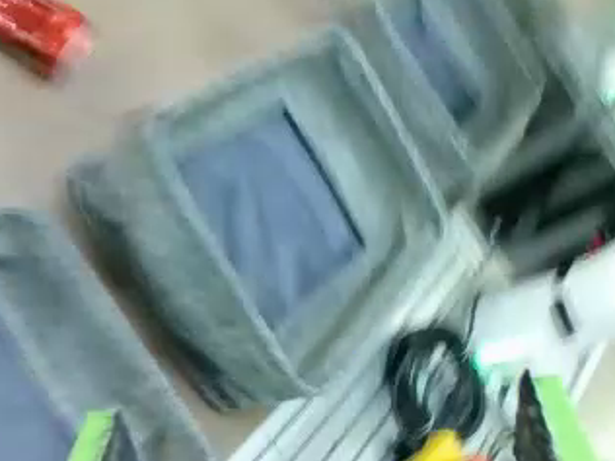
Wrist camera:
Query: Looking at this photo, what's the depth of the spot at (325, 41)? (Unit: centimeters) Roughly is fine. Reply in plain English.
Result: In this image, the depth of the spot at (325, 41) is roughly 61 centimetres.
Query: Looking at this photo, what's the depth of the spot at (314, 331)? (Unit: centimeters) Roughly is fine. Reply in plain English.
Result: In this image, the depth of the spot at (314, 331) is roughly 59 centimetres.
Query: Looking at this photo, what's the depth of the spot at (475, 452)? (Unit: centimeters) Roughly is fine. Reply in plain English.
Result: In this image, the depth of the spot at (475, 452) is roughly 90 centimetres.
